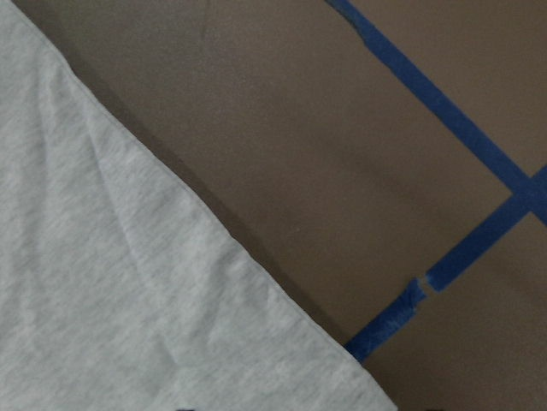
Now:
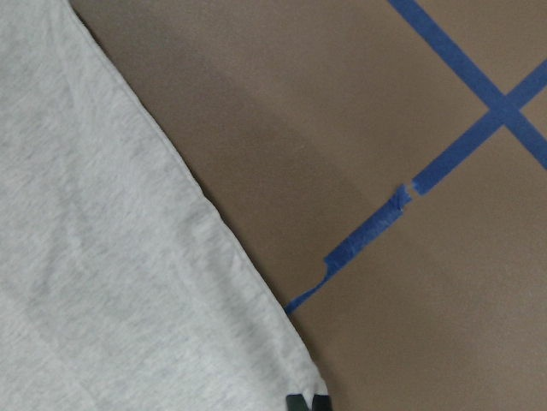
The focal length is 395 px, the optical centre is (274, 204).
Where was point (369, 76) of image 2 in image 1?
[374, 153]
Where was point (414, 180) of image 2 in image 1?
[428, 273]
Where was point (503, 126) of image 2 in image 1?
[530, 213]
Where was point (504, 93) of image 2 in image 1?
[529, 176]
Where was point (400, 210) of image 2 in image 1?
[412, 309]
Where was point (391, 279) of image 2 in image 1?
[403, 395]
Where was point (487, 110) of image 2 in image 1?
[510, 194]
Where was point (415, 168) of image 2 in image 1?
[429, 258]
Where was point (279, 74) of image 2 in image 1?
[273, 148]
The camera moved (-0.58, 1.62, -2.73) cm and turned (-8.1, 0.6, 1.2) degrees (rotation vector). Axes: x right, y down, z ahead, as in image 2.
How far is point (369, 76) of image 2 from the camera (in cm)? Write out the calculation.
In image 1: (374, 153)
Lens distortion: small
Corrected for the turn = (374, 153) rotated by (8.1, -0.6, -1.2) degrees = (371, 93)
Disparity in y = 93 - 76 = 17 px
Pixels from centre = 93 - 204 = -111 px
Depth = (focal length * move down - pixels from centre * move ahead) / disparity = (395 * 1.62 - (-111) * (-2.73)) / 17 = (639.9 - 303.03) / 17 = 336.87 / 17 = 19.8 cm
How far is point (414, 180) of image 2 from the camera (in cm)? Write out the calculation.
In image 1: (428, 273)
Lens distortion: small
Corrected for the turn = (428, 273) rotated by (8.1, -0.6, -1.2) degrees = (422, 213)
Disparity in y = 213 - 180 = 33 px
Pixels from centre = 213 - 204 = 9 px
Depth = (focal length * move down - pixels from centre * move ahead) / disparity = (395 * 1.62 - 9 * (-2.73)) / 33 = (639.9 - (-24.57)) / 33 = 664.47 / 33 = 20.1 cm
